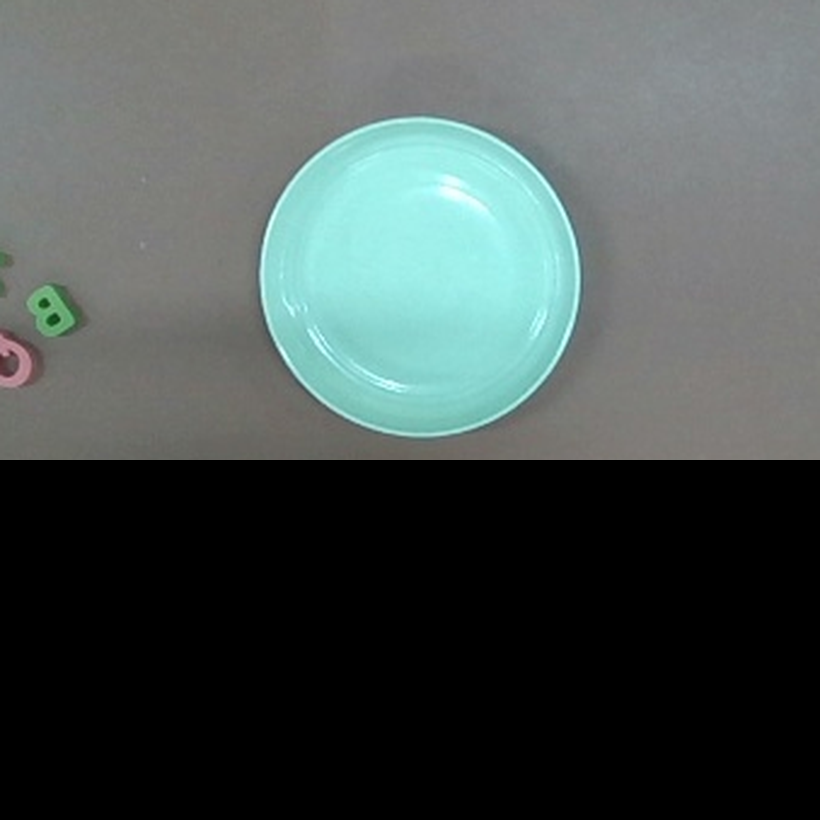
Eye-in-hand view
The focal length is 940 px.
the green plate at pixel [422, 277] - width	19.9 cm
